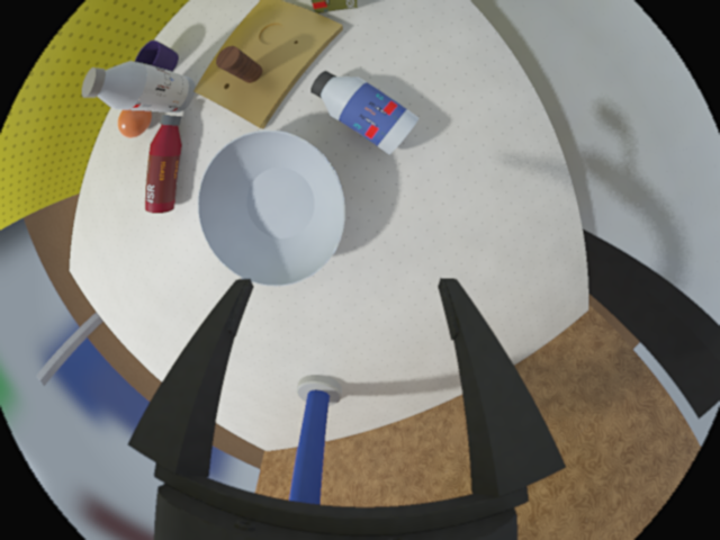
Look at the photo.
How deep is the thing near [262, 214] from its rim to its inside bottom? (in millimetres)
54 mm
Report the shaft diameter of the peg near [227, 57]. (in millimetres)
26 mm
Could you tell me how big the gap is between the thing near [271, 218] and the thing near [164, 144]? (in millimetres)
75 mm
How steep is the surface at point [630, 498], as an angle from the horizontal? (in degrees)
90°
